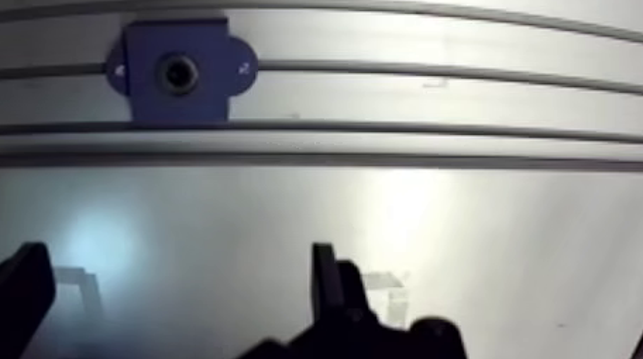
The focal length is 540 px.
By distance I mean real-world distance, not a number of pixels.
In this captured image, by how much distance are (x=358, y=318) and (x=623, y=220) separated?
0.48 metres

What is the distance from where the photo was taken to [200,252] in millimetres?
467

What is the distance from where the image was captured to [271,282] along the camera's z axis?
0.49 metres

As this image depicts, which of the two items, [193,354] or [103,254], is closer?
[103,254]

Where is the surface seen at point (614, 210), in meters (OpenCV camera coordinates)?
(0.297, 0.029, 0.489)

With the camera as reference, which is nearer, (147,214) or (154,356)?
(147,214)

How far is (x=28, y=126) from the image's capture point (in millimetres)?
416

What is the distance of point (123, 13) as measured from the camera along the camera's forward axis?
1.253ft

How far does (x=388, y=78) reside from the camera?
426mm

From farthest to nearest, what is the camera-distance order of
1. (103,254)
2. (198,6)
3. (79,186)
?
(103,254)
(79,186)
(198,6)

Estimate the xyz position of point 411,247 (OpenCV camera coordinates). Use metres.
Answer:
(0.081, 0.061, 0.484)

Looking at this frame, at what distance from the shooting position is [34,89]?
0.40m

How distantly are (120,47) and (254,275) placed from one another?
0.23m

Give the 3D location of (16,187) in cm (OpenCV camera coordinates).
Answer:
(-26.7, 0.6, 42.1)

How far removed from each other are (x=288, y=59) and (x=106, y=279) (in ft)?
0.86

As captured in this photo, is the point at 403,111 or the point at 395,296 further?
the point at 395,296

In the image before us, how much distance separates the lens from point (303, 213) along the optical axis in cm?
46.0

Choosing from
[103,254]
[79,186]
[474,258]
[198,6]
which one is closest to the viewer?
[198,6]

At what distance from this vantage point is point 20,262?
0.14 m

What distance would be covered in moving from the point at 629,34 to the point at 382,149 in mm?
260

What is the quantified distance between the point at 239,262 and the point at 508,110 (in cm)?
27.3

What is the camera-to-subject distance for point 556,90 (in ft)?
1.45

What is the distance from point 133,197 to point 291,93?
0.16 m
